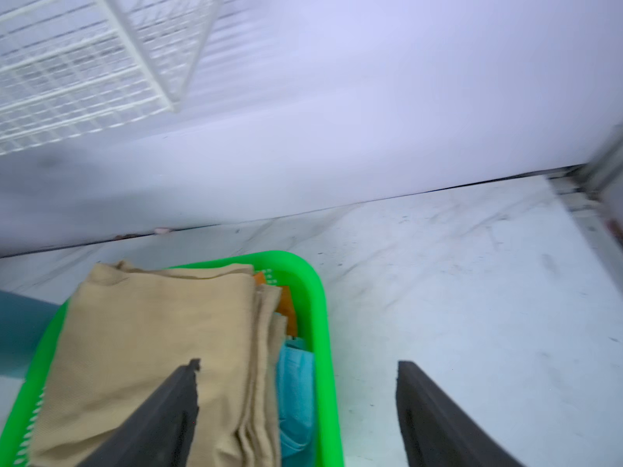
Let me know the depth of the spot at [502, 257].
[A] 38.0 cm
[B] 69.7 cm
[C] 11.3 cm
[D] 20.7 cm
A
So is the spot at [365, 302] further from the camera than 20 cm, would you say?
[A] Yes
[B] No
A
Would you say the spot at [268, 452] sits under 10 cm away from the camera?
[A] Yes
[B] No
B
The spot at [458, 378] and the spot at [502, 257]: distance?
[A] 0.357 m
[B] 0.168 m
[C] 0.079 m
B
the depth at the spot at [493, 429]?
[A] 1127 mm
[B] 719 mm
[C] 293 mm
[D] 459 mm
C
